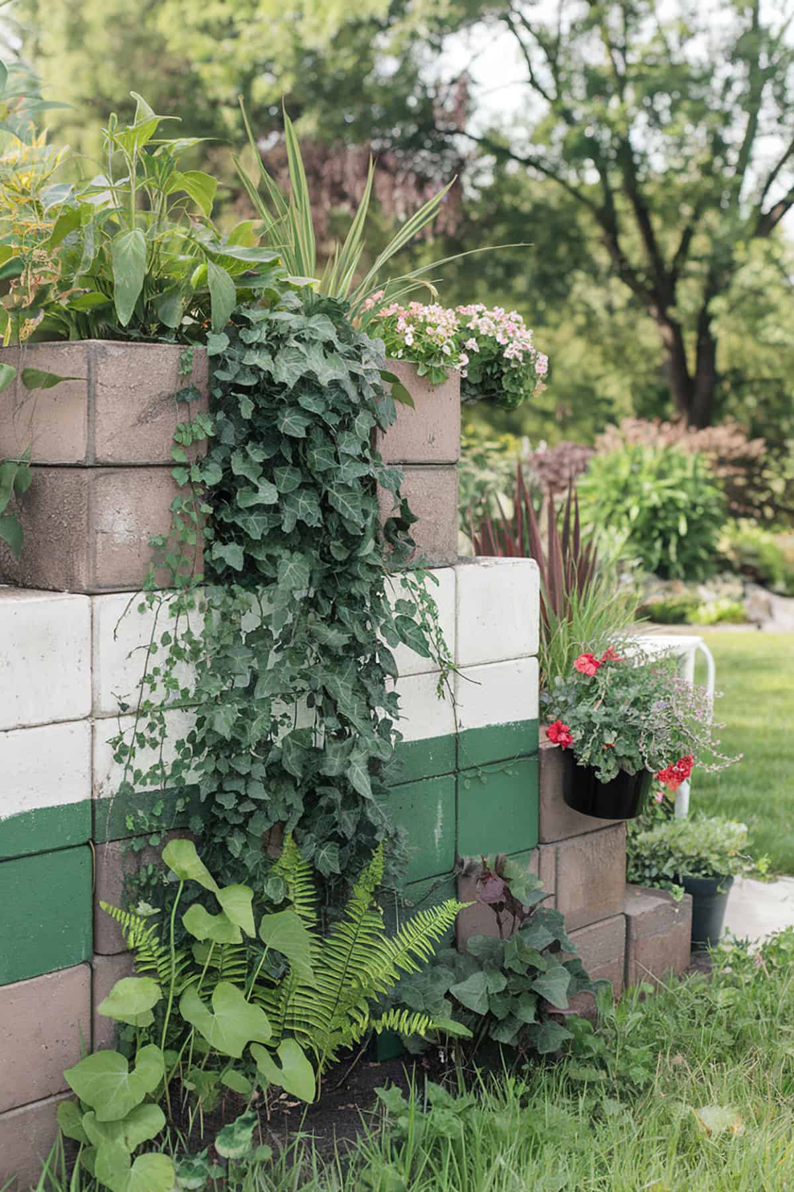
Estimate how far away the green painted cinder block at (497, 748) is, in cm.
273.6
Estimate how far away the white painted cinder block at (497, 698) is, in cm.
274.0
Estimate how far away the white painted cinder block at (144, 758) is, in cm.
205.5
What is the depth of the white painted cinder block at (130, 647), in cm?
205.7
